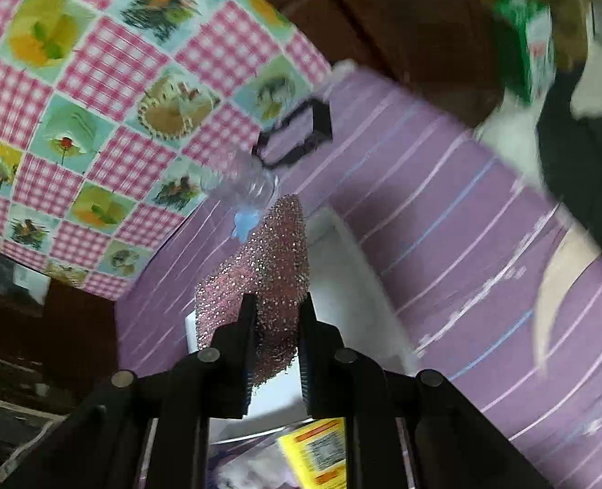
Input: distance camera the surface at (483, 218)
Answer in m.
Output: 0.23 m
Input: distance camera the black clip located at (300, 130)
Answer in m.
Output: 0.42 m
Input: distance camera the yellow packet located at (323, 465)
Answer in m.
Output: 0.19 m
